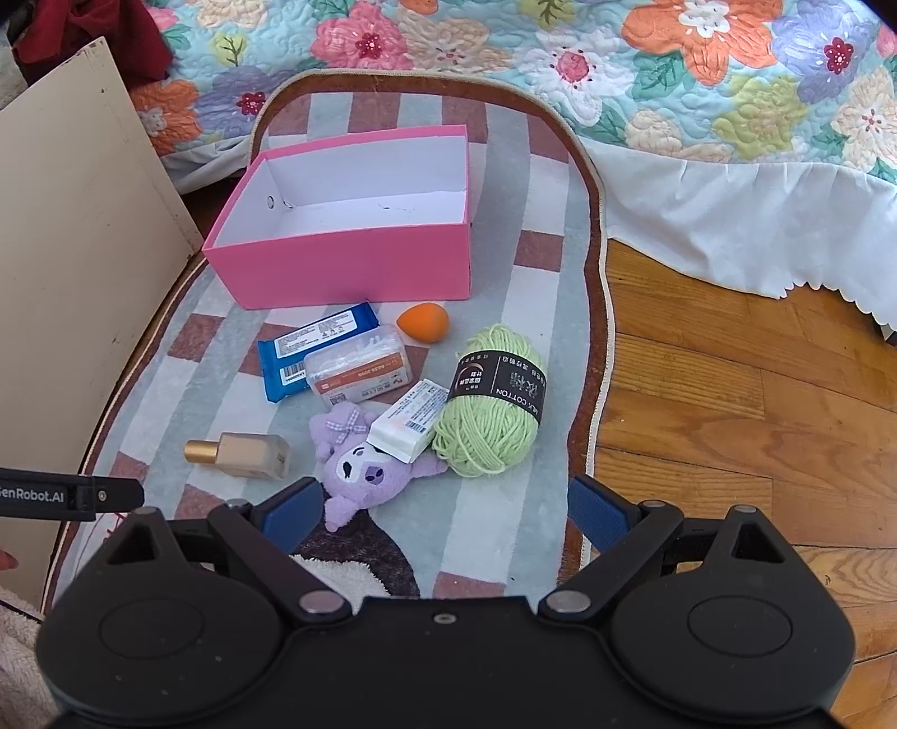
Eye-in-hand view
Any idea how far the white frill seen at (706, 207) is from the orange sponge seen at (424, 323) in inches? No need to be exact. 14
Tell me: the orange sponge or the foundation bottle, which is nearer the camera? foundation bottle
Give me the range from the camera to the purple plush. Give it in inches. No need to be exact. 13
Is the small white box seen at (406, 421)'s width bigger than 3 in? no
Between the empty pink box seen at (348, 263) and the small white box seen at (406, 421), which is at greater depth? empty pink box
